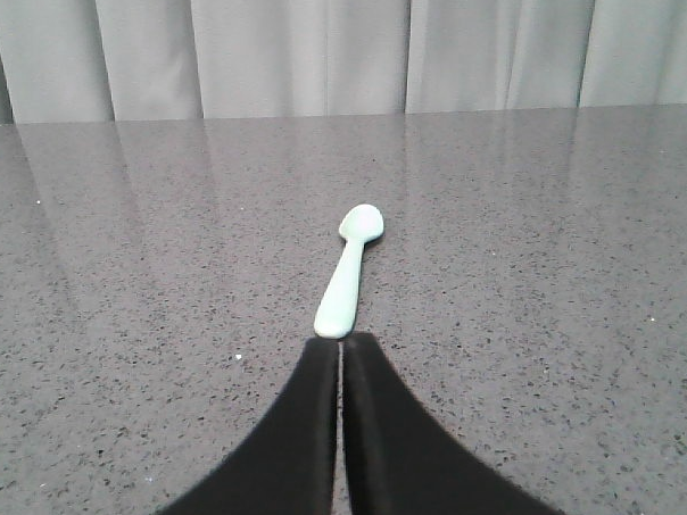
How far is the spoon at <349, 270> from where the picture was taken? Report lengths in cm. About 35.4 centimeters from the camera.
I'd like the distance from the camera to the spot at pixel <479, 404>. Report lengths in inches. It's roughly 10.3 inches from the lens.
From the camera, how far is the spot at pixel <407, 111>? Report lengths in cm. Its depth is about 74.6 centimeters.
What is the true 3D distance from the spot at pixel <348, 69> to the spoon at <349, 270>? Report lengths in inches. My estimate is 17.7 inches.
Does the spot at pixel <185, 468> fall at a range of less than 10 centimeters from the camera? No.
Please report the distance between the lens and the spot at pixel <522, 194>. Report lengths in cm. About 48.1 centimeters.
